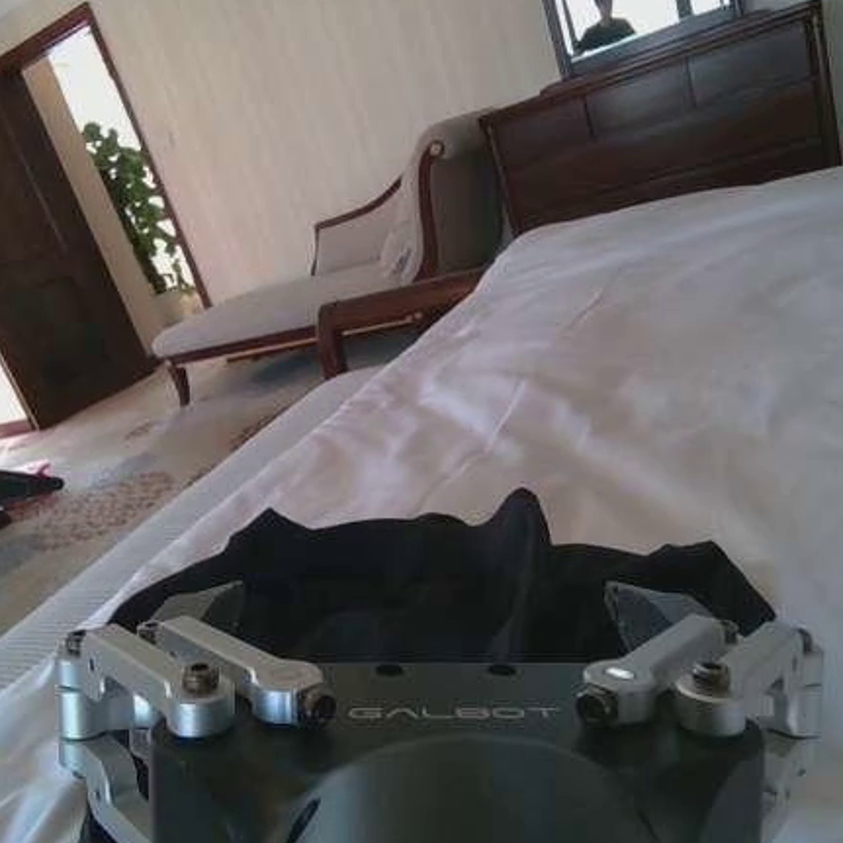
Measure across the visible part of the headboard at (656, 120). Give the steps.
Actual span ≈ 111.9 cm
Opposite edges: (495, 158), (829, 81)
Span in the image = sqrt((829 - 495)^2 + (158 - 81)^2) = 343 px
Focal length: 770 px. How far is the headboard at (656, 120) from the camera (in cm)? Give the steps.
Depth = focal length * actual span / span in the image = 770 * 111.9 / 343 = 251.2 cm
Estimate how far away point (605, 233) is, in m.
1.227
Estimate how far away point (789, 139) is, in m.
2.479
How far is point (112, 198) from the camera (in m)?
4.915
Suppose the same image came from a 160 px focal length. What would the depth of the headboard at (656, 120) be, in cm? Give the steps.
Depth = focal length * actual span / span in the image = 160 * 111.9 / 343 = 52.2 cm
